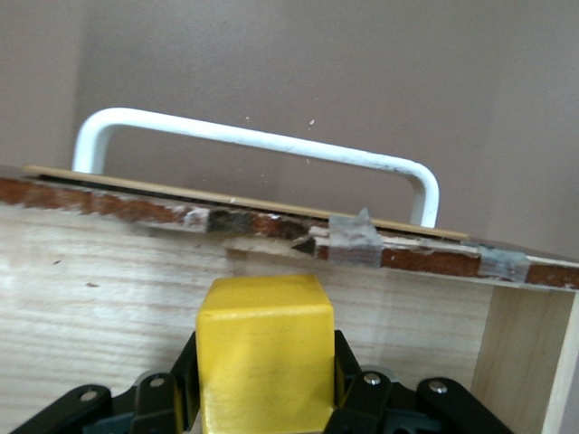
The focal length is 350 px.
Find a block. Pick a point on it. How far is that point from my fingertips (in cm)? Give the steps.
Where the fingertips would meet: at (268, 345), depth ≈ 16.4 cm
Block: at (265, 358), depth ≈ 12.4 cm
Ahead = object depth - fingertip depth = 12.4 - 16.4 = -4.0 cm
Right of the fingertips ≈ 0.1 cm
Down from the fingertips ≈ -1.0 cm
Straight-line distance = √(ahead² + right² + down²) = √((-4.0)² + 0.1² + (-1.0)²) = 4.1 cm
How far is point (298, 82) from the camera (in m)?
0.292
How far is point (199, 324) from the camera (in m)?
0.122
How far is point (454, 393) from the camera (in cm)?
10.3
